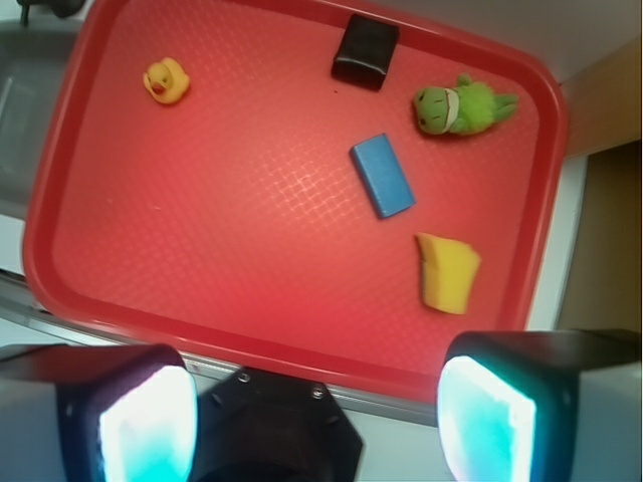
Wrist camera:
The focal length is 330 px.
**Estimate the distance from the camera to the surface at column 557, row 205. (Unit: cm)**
28.6

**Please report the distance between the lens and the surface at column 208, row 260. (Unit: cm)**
26.7

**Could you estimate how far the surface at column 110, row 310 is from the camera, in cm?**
26.0

